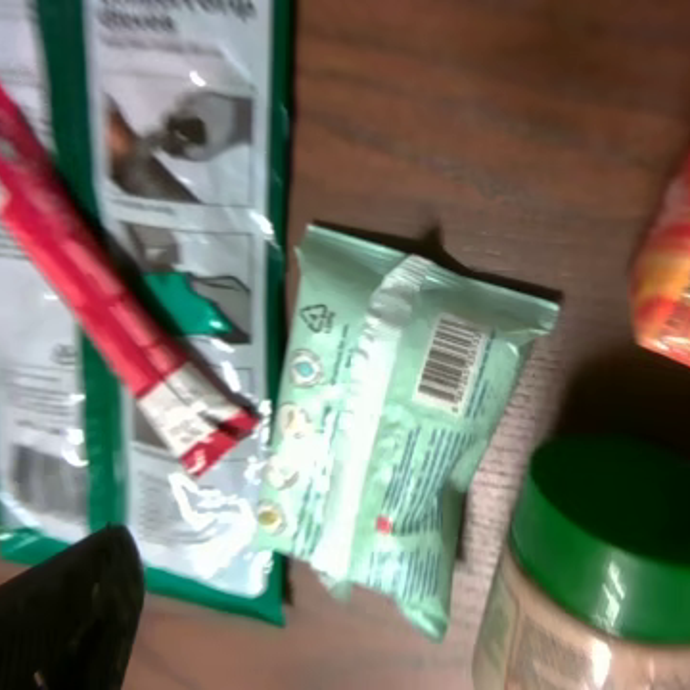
1. Give me the fingertip distance to the green packet @ (411, 336). No need to be exact.
10 centimetres
